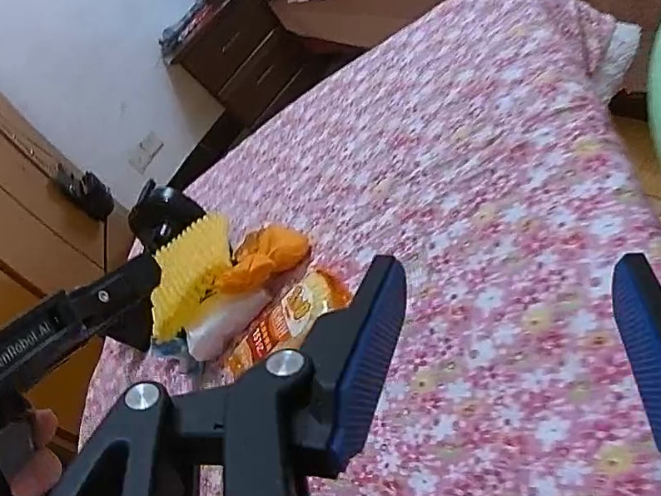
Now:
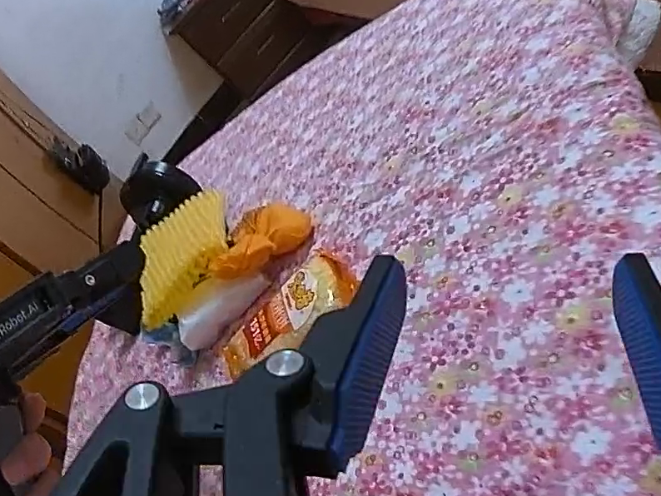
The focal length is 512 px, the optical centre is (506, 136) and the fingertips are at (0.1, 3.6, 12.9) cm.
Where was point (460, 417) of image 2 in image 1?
[439, 411]
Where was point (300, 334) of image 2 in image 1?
[298, 338]
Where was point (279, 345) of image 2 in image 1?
[279, 348]
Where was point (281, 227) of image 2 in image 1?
[281, 247]
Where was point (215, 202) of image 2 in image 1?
[219, 225]
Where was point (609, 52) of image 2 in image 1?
[577, 80]
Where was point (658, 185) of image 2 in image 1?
[614, 200]
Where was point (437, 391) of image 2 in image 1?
[419, 389]
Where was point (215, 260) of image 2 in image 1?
[220, 277]
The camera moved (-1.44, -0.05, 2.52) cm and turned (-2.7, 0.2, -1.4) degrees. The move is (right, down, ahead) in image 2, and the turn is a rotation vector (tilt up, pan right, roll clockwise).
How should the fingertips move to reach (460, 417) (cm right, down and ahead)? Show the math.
Match in image 1: (439, 411)
Lens distortion: large, but it mostly cancels out here
With the camera's turn undone = (439, 411) rotated by (2.7, -0.2, 1.4) degrees = (433, 379)
Shift in y = 379 - 417 = -38 px
Pixels from centre = 379 - 136 = 243 px
Depth = (focal length · move down - pixels from centre · move ahead) / shift = (512 · (-0.05) - 243 · 2.52) / (-38) = (-25.6 - 612.36) / (-38) = -637.96 / (-38) = 16.8 cm
Right of the camera ≈ -1.7 cm
Down from the camera ≈ 10.3 cm
From the fingertips = (right, down, depth) - fingertips = (-1.7, 10.3, 16.8) - (0.1, 3.6, 12.9) = (-1.8, 6.7, 3.9) cm
Would closing now pinch that exact spot? no
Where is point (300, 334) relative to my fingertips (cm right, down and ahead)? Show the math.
Match in image 1: (298, 338)
Lens distortion: too large to triangulate
Depth by eye ≈ 21.5 cm
Right of the camera ≈ -9.7 cm
Down from the camera ≈ 9.4 cm
From the fingertips = (right, down, depth) - fingertips = (-9.7, 9.4, 21.5) - (0.1, 3.6, 12.9) = (-9.8, 5.8, 8.6) cm
Would closing now pinch that exact spot? no
